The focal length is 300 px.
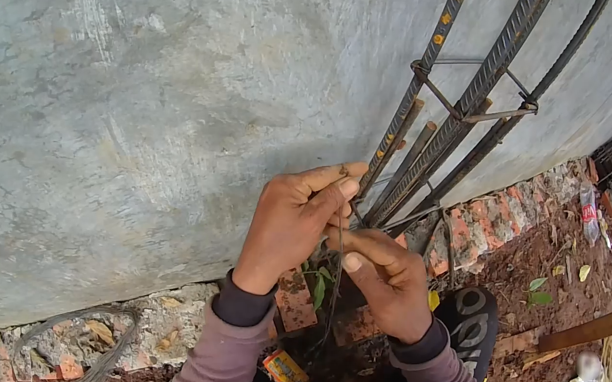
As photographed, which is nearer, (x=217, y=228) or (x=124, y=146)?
(x=124, y=146)

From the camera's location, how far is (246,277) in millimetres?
239

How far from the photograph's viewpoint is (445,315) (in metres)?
0.422

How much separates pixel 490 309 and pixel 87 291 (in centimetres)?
73.2

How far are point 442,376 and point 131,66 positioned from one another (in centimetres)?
41.1

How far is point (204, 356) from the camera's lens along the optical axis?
0.809 feet

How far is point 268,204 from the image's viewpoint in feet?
0.820

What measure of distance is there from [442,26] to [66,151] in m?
0.300

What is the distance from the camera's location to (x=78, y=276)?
36.8 cm

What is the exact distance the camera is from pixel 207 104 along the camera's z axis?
216 millimetres

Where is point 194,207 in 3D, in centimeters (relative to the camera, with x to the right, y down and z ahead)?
(-13.4, 1.8, 34.2)

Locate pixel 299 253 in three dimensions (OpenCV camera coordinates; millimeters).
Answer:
(-5, 52, 244)

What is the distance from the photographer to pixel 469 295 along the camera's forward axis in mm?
418

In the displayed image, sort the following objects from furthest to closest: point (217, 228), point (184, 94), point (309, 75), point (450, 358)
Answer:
point (217, 228), point (450, 358), point (309, 75), point (184, 94)

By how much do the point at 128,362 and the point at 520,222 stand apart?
1.257 meters

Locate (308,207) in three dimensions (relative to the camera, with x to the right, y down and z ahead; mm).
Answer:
(2, 14, 256)

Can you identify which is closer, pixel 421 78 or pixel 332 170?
pixel 421 78

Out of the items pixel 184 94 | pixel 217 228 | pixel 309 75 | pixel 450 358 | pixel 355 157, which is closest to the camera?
pixel 184 94

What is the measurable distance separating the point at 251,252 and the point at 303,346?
589 millimetres

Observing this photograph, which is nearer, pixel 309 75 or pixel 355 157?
pixel 309 75

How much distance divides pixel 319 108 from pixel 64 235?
0.324 meters

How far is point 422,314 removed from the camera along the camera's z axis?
25.4cm

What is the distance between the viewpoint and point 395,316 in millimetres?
249
